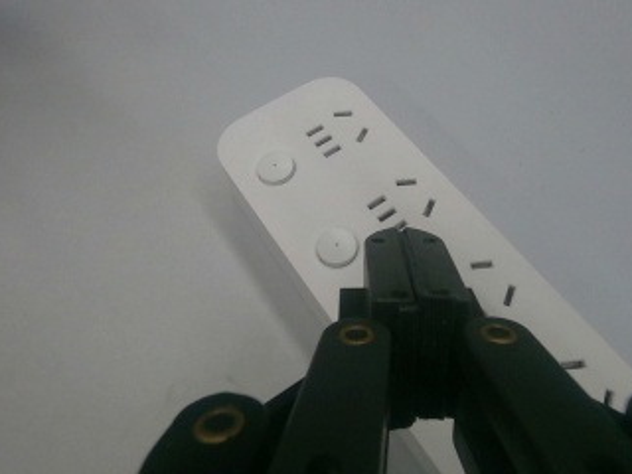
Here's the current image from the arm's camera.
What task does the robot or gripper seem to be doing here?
The closed gripper seems to be reaching toward a power strip, perhaps to press one of its buttons.
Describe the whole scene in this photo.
A white power strip with slotted sockets and round buttons lies diagonally on a plain, pale grey surface. A dark gripper with its fingers closed together reaches in from the bottom and covers part of the strip. Brass-coloured rings are visible at the gripper's joints.
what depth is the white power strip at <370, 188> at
6.4 in
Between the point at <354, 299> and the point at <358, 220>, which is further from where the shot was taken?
The point at <358, 220>
